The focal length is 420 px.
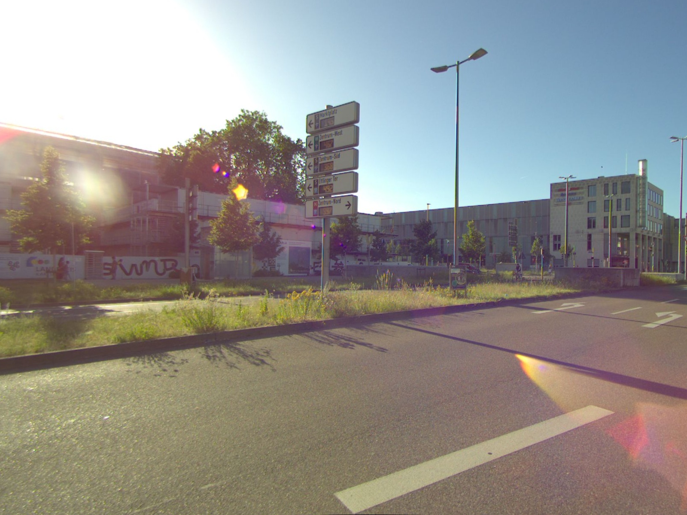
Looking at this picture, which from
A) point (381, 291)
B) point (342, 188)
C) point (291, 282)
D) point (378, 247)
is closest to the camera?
point (342, 188)

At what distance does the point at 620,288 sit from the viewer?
20527 millimetres

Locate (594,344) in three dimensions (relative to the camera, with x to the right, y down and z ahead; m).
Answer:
(4.48, 1.50, 7.26)

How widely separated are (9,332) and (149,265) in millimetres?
36557

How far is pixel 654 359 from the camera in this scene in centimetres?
604

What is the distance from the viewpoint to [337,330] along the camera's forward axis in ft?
26.3

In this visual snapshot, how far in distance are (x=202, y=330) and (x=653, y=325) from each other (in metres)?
9.56

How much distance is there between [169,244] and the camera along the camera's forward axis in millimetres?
40415

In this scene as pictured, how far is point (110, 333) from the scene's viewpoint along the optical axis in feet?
22.7

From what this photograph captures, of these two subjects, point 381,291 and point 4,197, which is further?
point 4,197

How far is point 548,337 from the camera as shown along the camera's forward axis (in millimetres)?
7644

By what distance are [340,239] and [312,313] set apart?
22.3 metres

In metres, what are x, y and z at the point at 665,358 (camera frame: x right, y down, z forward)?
(4.94, 1.49, 6.16)

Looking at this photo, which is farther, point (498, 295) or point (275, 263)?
point (275, 263)

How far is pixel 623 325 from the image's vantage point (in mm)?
9015

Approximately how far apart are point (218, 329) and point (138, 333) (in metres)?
1.22

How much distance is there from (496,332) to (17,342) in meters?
7.88

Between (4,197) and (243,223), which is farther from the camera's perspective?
(4,197)

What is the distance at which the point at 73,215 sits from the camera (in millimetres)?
20903

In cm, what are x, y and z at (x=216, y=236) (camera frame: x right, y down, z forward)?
(-761, -121, 2609)

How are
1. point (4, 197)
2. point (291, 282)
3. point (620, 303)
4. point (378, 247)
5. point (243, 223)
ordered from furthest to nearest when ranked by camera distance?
1. point (378, 247)
2. point (4, 197)
3. point (243, 223)
4. point (291, 282)
5. point (620, 303)

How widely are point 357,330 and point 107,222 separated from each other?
217 ft

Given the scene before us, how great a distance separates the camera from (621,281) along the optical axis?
75.5 feet
